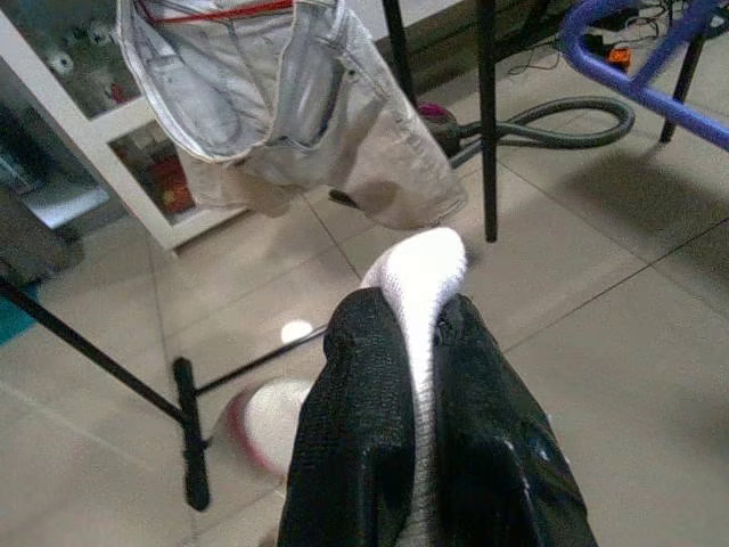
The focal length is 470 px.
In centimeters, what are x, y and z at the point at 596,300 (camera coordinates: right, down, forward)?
(46.2, 4.7, 91.2)

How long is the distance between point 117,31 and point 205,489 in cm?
80.3

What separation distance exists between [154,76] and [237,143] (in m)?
0.133

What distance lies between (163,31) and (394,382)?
683mm

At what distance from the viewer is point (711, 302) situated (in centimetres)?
85.3

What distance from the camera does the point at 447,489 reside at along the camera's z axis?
6.2 centimetres

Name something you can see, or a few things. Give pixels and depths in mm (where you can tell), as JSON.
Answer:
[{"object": "white garment", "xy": [422, 268], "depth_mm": 82}, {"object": "vacuum hose", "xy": [570, 114]}]

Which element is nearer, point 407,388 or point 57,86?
point 407,388

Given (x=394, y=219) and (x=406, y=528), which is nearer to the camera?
(x=406, y=528)

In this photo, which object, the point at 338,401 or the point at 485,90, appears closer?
the point at 338,401

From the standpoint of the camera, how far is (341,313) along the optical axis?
81 millimetres

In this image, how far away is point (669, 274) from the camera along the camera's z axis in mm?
903

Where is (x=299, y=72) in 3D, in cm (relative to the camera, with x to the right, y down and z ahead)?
(-7.1, -22.2, 50.0)

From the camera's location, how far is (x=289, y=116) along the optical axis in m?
0.530

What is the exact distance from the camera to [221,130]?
63.7 centimetres

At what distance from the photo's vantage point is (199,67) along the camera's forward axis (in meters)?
0.613

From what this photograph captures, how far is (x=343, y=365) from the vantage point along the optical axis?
69mm
